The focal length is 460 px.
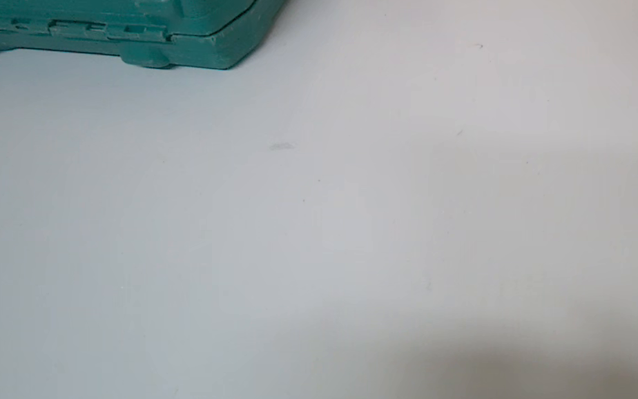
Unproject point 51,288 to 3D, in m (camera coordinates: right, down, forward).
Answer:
(-0.110, 0.036, 0.247)

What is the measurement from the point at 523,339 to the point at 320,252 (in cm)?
9.6

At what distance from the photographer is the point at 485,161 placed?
22.8 cm

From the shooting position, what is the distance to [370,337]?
18.8cm

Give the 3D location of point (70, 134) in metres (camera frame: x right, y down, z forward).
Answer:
(-0.132, -0.035, 0.315)

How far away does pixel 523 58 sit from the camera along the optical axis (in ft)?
0.895

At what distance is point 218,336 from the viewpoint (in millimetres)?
208

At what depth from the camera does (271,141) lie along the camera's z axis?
0.901 feet

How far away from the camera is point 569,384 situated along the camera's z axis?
155 mm

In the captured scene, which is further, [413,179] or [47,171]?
[47,171]

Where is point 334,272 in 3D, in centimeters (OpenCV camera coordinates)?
(0.9, 3.0, 21.2)

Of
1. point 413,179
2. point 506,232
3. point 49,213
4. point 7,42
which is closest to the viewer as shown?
point 506,232

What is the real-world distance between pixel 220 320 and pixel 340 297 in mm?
49

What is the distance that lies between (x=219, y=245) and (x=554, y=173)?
164 millimetres

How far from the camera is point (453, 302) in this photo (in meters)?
0.187

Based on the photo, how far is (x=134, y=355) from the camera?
214 mm

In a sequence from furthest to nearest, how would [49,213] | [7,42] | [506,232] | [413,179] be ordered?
[7,42] > [49,213] > [413,179] > [506,232]

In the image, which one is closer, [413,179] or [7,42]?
[413,179]

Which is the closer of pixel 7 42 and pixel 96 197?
pixel 96 197

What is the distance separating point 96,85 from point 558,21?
0.304m

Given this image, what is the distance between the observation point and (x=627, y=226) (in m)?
0.184

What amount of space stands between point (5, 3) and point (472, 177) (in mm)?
293
